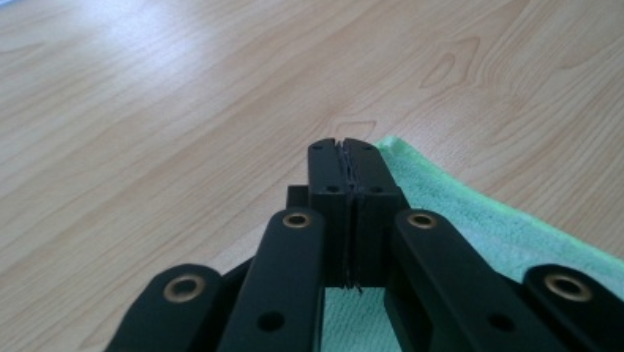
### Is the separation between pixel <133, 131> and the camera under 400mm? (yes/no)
yes

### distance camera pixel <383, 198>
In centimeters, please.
The distance between the lens and pixel <383, 198> is 8.8cm.

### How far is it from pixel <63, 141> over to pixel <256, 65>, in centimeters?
Between pixel <63, 141> and pixel <256, 65>, the distance is 10.5cm.

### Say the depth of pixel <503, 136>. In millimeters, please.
The estimated depth of pixel <503, 136> from the camera is 176mm.

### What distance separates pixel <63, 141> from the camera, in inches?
In this image, the depth of pixel <63, 141> is roughly 6.7in.

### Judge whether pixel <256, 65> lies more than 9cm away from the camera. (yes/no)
yes

